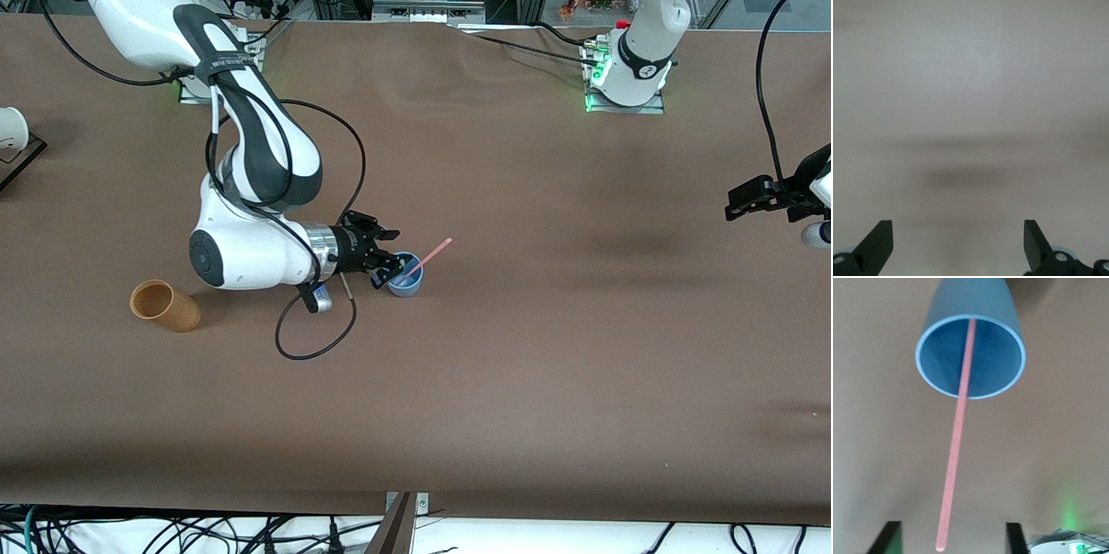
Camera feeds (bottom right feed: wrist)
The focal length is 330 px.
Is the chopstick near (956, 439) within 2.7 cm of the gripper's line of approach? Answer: no
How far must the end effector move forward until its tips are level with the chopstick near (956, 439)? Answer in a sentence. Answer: The forward offset of the chopstick near (956, 439) from the gripper's fingertips along the gripper's axis is 8.2 cm.
